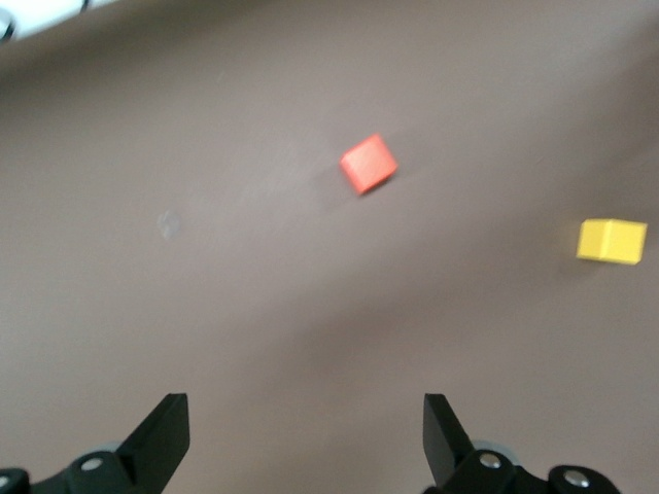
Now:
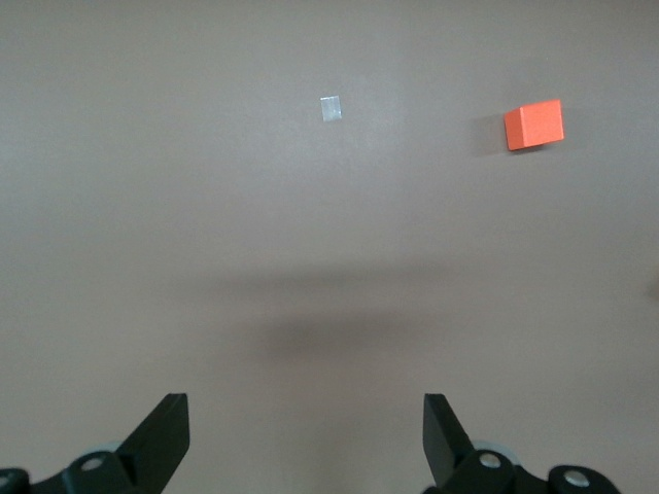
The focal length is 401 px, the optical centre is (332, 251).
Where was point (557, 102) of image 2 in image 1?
[376, 135]
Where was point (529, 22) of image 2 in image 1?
[325, 70]
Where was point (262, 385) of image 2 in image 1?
out of view
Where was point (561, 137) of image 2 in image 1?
[395, 167]
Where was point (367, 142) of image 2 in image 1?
[220, 240]
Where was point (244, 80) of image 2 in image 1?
[80, 230]
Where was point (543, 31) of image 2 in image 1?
[341, 74]
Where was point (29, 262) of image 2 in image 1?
out of view
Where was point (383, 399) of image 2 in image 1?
[345, 481]
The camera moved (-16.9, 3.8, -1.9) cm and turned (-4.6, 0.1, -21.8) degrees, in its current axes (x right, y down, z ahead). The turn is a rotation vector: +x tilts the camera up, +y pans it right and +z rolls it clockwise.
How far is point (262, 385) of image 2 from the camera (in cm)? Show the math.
Same point in image 1: out of view, so can't triangulate
Estimated depth ≈ 58.5 cm
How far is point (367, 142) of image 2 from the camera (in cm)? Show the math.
Same point in image 1: (220, 240)
Lens distortion: small
Without the rotation = (220, 240) rotated by (4.6, -0.1, 21.8) degrees = (236, 167)
Disparity in x = 236 − 367 = -131 px
Pixels from centre = 236 − 332 = -96 px
Depth = (focal length × move right − pixels from centre × move ahead) / disparity = (401 × (-16.9) − (-96) × (-1.9)) / (-131) = (-6776.9 − 182.4) / (-131) = -6959.3 / (-131) = 53.1 cm
